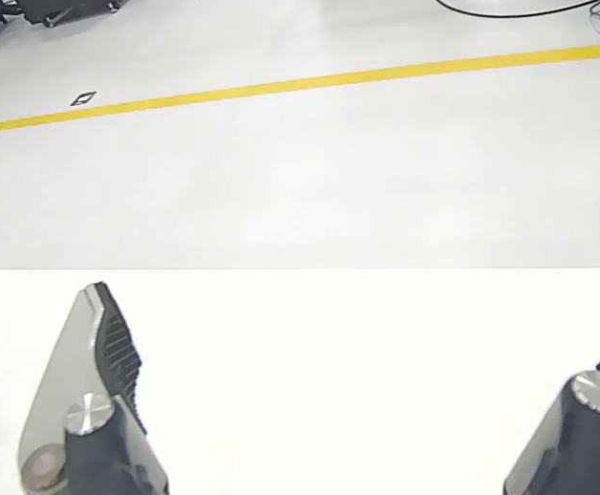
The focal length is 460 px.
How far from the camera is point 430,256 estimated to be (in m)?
1.24

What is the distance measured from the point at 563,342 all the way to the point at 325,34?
2.35 metres

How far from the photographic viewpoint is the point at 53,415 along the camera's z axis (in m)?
0.09

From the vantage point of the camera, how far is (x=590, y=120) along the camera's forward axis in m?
1.40

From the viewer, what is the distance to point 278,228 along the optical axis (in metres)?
1.50

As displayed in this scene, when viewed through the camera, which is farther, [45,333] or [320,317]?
[45,333]

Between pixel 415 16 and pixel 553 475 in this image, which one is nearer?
pixel 553 475

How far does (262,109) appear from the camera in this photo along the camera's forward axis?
2045 millimetres

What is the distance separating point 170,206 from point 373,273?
1.40 m

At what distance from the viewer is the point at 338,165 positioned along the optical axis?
5.335 ft

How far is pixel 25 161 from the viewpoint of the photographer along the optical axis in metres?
2.31

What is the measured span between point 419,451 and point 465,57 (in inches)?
75.21

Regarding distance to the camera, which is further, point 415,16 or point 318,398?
point 415,16

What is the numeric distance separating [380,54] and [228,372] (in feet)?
6.48

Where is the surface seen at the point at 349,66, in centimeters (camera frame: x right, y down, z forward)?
(20.7, -82.1, 210.3)

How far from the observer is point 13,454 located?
0.46m

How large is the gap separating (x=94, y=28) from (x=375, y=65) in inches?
93.67

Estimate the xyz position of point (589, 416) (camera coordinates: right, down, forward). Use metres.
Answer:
(0.048, 0.029, 0.070)

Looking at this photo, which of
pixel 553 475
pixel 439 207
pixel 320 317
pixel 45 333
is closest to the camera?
pixel 553 475

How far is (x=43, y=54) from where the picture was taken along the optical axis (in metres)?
3.30

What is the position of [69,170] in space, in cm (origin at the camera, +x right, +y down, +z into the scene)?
(-102.7, -32.8, 214.3)

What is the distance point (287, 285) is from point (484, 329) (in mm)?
211

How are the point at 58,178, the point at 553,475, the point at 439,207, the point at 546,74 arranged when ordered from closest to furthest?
the point at 553,475, the point at 439,207, the point at 546,74, the point at 58,178
